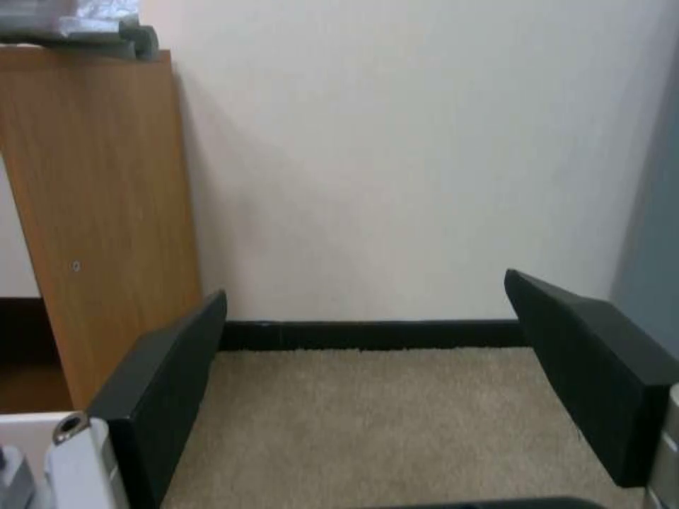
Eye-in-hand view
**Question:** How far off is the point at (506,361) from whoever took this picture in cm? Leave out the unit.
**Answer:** 71.0

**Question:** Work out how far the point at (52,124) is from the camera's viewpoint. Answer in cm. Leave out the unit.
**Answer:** 32.0

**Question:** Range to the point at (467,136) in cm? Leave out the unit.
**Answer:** 60.4

